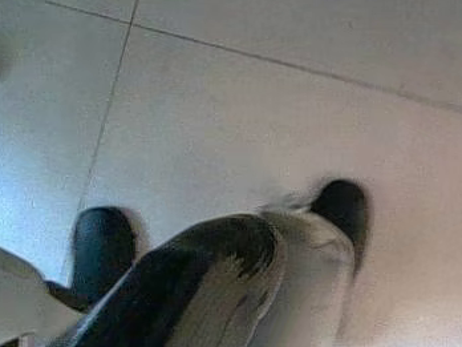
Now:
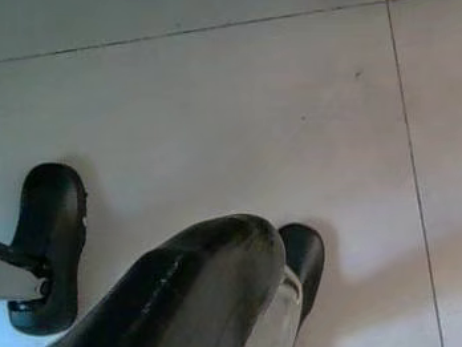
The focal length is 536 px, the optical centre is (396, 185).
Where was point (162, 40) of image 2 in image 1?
[381, 94]
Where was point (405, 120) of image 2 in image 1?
out of view
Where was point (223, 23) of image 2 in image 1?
[446, 103]
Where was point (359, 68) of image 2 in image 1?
out of view
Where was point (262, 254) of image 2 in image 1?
on the gripper
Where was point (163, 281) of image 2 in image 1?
on the gripper
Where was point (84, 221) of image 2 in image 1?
hidden
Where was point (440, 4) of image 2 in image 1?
out of view
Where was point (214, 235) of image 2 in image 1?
on the gripper
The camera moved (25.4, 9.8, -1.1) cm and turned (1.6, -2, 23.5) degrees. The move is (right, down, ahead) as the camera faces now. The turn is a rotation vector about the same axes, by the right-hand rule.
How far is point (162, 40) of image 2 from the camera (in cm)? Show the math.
In image 1: (381, 94)
Lens distortion: small
Corrected for the turn = (381, 94) rotated by (-1.6, 2, -23.5) degrees = (367, 119)
Parallax in x = 367 - 162 = 205 px
Pixels from centre = 367 - 396 = -29 px
Depth = (focal length * move right - pixels from centre * move ahead) / parallax = (536 * 25.4 - (-29) * (-1.1)) / 205 = (13614.4 - 31.9) / 205 = 13582.5 / 205 = 66.3 cm
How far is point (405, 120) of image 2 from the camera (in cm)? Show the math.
In image 1: out of view, so can't triangulate
Depth ~ 65.9 cm
